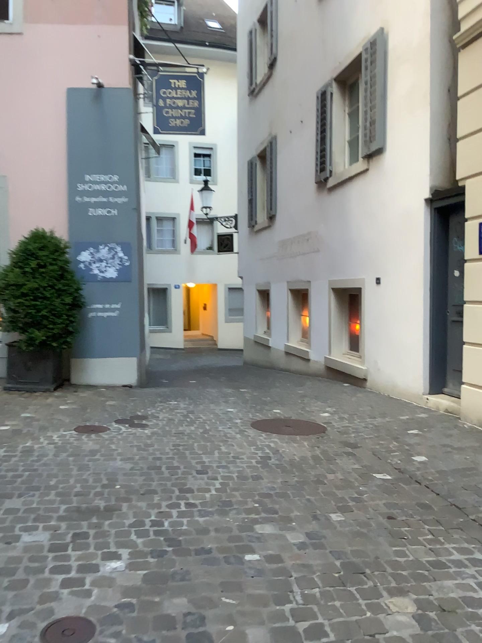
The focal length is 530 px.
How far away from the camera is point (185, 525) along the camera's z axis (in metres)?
2.70

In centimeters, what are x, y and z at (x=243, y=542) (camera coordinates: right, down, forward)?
(2, 109, 255)

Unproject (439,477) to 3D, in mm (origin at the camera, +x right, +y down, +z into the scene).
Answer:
(1325, 1081, 3533)

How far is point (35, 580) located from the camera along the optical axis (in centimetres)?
214

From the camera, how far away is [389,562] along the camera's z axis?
242 centimetres

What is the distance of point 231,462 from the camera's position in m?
3.75

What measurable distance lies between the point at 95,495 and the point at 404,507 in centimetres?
176

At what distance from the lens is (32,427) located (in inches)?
178

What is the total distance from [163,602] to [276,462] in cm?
184

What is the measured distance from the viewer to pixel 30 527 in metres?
2.60

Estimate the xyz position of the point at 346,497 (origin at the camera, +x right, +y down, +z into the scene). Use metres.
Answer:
(0.63, 1.08, 3.15)

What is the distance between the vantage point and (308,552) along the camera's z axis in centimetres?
248

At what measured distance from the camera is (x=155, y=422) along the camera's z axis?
4.91 meters

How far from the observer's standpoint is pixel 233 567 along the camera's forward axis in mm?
2311
